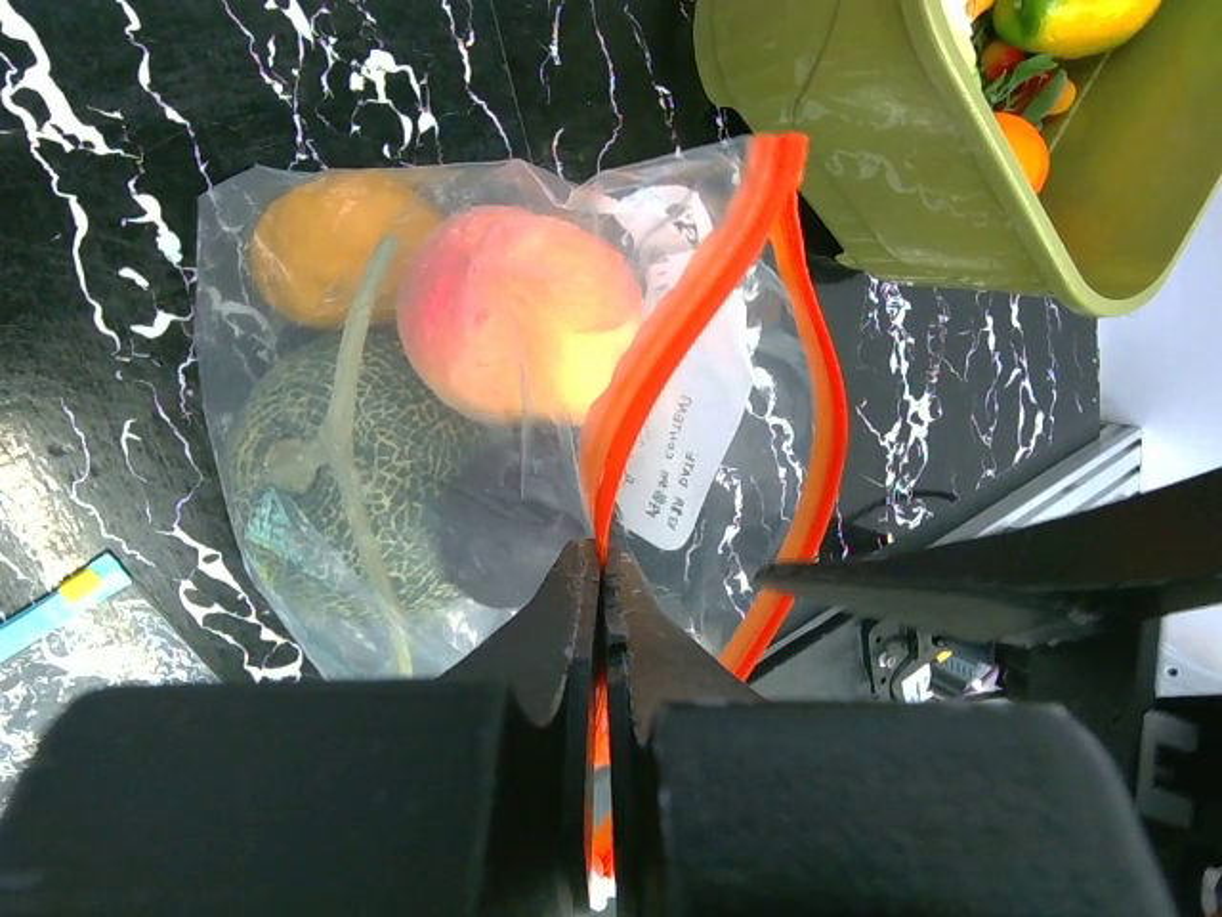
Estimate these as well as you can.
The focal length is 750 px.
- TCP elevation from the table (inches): 9.9
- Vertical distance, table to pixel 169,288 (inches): 0.0
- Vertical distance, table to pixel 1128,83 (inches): 3.2
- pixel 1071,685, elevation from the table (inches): 11.5
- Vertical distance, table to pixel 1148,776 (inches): 12.4
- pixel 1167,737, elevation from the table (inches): 12.4
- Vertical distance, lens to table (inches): 14.8
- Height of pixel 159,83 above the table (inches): 0.0
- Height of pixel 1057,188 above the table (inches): 3.1
